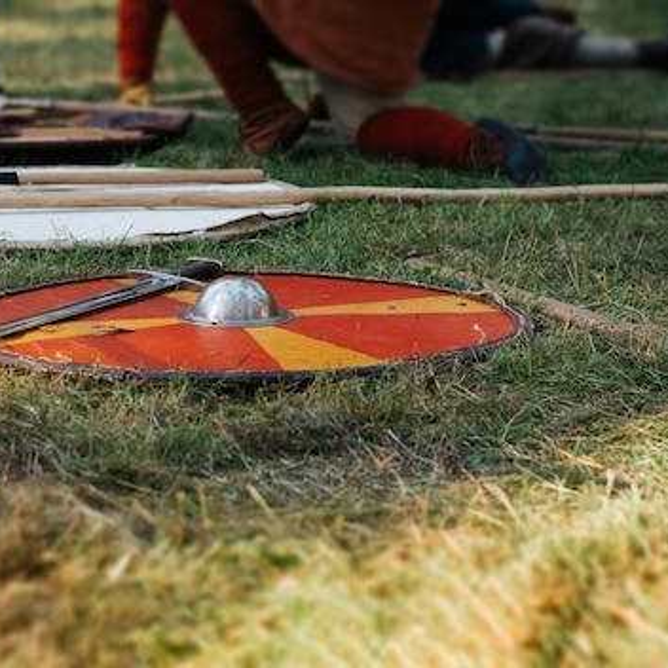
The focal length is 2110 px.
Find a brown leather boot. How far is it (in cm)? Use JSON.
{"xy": [505, 152], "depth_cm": 416.8}
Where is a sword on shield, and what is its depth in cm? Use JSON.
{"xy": [50, 315], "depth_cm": 300.6}
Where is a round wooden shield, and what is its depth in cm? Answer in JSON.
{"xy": [247, 353], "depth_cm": 285.8}
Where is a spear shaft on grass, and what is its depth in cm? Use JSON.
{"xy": [608, 323], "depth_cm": 308.7}
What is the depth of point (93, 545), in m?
2.327
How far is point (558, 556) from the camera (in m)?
2.289
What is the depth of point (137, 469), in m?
2.516
